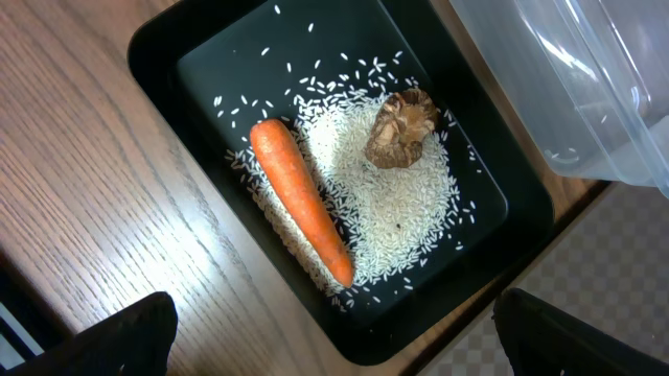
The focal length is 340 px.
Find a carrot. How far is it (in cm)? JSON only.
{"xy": [275, 146], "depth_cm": 22.7}
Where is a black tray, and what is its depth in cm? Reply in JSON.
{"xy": [195, 61], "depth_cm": 24.6}
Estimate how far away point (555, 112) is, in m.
0.237
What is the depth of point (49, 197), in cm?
24.2
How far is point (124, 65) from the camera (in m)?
0.242
